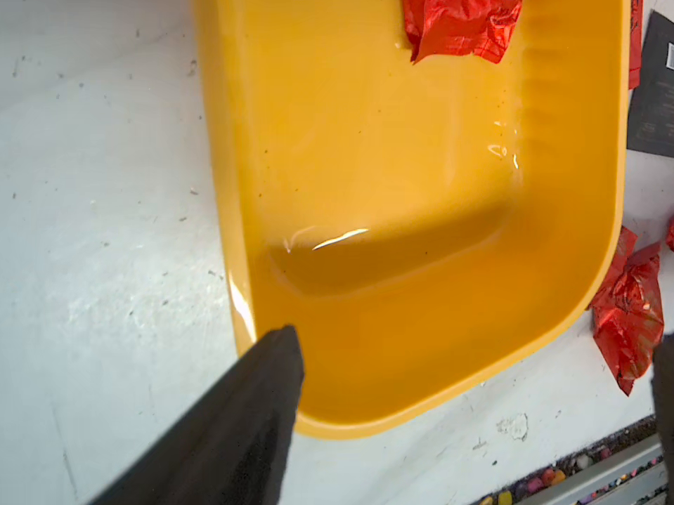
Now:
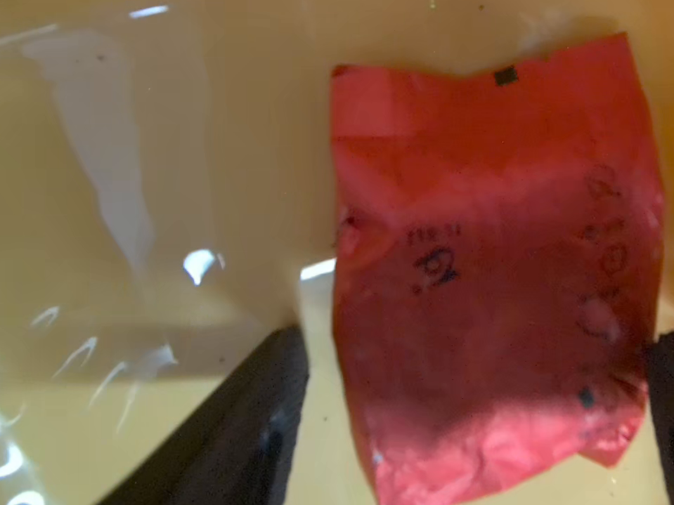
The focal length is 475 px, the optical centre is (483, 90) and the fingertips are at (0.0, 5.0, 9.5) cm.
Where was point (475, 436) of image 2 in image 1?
out of view
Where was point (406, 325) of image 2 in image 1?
out of view
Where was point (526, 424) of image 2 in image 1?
out of view
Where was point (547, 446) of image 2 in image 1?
[486, 1]
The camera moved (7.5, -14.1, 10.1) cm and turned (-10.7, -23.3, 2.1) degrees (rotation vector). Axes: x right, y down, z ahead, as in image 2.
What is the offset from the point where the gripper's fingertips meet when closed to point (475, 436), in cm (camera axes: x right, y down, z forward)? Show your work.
Same point in image 1: out of view, so can't triangulate
Depth by eye ≈ 8.6 cm
Right of the camera ≈ -0.1 cm
Down from the camera ≈ 5.9 cm
From the fingertips = (right, down, depth) − fingertips = (-0.1, 5.9, 8.6) − (0.0, 5.0, 9.5) = (-0.1, 0.9, -0.9) cm
If I closed now, would that point be between the fingertips? yes
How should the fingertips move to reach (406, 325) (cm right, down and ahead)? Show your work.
Same point in image 1: out of view, so can't triangulate
Depth by eye ≈ 7.9 cm
Right of the camera ≈ -1.3 cm
Down from the camera ≈ 3.7 cm
From the fingertips = (right, down, depth) − fingertips = (-1.3, 3.7, 7.9) − (0.0, 5.0, 9.5) = (-1.3, -1.3, -1.6) cm
If I closed now, would that point be between the fingertips? no
